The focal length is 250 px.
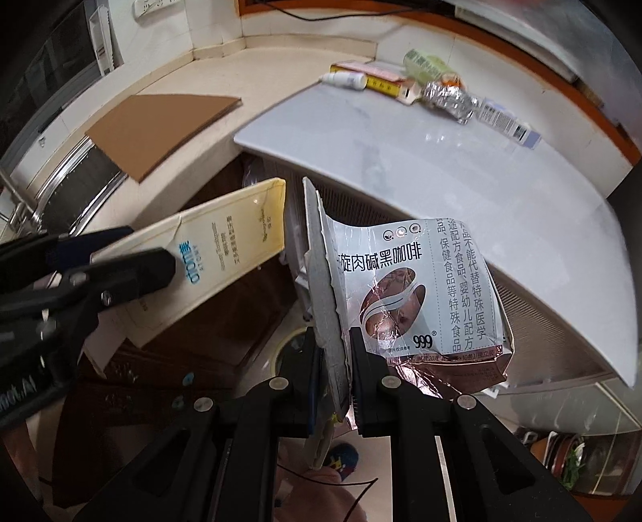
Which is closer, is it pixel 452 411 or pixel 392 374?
pixel 452 411

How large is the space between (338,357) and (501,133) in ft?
1.356

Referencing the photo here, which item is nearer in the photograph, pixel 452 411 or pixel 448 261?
pixel 452 411

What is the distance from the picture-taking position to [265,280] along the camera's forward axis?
1.816 feet

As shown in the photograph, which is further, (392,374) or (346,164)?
(346,164)

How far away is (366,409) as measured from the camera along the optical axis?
0.069 m

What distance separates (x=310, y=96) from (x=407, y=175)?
18.7 cm

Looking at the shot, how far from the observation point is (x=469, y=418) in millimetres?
55

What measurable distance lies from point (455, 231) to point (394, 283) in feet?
0.152

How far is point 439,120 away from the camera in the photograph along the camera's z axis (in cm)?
26.1

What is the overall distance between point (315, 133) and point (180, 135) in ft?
0.525

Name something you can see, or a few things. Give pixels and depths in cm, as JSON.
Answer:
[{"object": "torn silver coffee box", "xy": [417, 289], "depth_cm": 12.2}]

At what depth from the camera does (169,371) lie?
366 mm

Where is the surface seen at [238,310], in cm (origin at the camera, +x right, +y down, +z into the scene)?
(-20.4, 7.7, 51.8)

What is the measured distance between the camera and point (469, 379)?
103 mm

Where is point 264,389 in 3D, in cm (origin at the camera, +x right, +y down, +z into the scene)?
(-2.2, 3.7, 7.3)

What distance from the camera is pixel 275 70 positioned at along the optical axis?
322 mm

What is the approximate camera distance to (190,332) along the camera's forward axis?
1.259 feet
